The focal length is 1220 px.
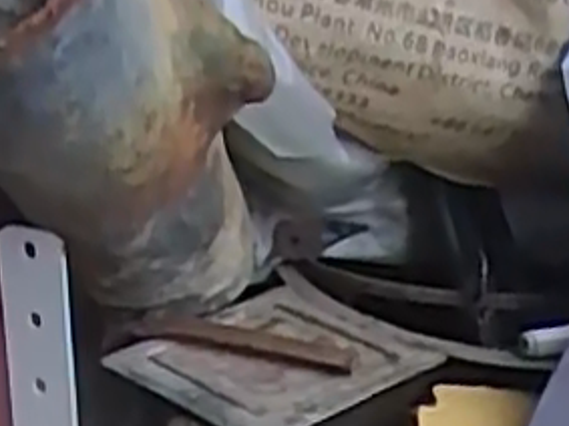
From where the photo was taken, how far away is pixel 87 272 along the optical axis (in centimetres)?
64.2

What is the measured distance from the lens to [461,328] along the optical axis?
0.700 meters

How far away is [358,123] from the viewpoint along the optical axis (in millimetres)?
701

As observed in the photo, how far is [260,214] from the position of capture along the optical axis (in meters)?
0.775

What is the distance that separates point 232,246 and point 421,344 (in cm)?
12.1

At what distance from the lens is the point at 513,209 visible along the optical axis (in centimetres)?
78.0

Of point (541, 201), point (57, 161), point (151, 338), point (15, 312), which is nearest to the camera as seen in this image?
point (57, 161)

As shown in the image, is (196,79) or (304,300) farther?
(304,300)

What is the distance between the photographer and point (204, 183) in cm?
62.2

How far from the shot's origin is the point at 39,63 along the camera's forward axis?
442mm

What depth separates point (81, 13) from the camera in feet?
1.407

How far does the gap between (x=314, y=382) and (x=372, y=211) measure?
169 mm

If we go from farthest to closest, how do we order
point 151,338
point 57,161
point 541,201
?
point 541,201, point 151,338, point 57,161

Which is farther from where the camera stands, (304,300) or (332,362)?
(304,300)

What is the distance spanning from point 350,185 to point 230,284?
0.104 metres

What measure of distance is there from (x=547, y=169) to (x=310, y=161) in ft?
0.512

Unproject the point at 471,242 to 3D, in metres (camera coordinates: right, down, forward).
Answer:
(0.122, 0.019, 0.800)

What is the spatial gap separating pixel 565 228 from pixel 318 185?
0.545 ft

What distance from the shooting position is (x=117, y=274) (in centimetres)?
64.0

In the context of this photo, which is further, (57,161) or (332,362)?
(332,362)

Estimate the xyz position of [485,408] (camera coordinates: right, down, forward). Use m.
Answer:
(0.110, 0.107, 0.671)

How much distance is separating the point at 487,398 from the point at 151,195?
0.231 metres

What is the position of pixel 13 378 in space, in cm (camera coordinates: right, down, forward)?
(-14.4, 8.8, 64.4)
